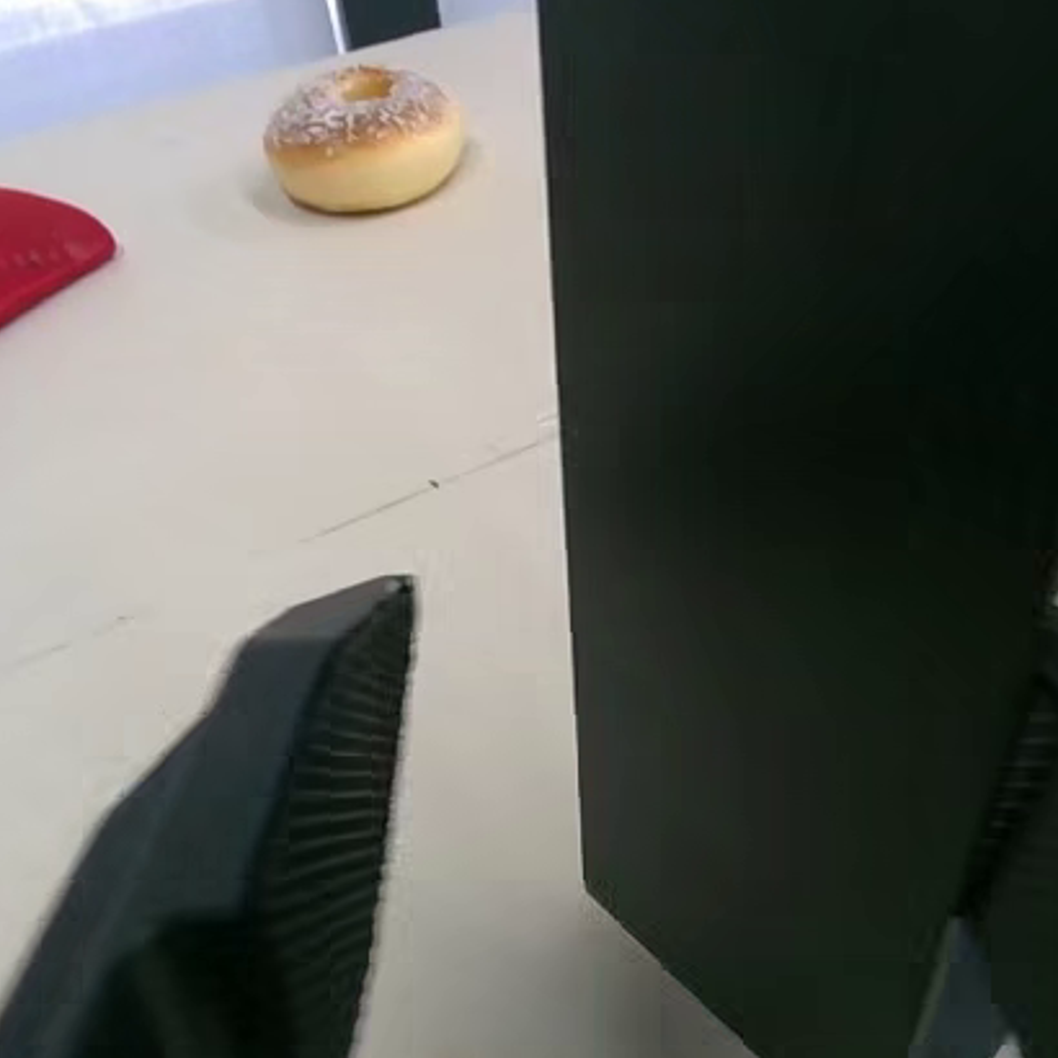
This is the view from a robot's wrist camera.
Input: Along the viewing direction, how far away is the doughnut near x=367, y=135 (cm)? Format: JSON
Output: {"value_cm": 38.5}
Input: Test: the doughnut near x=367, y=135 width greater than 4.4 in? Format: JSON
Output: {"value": false}
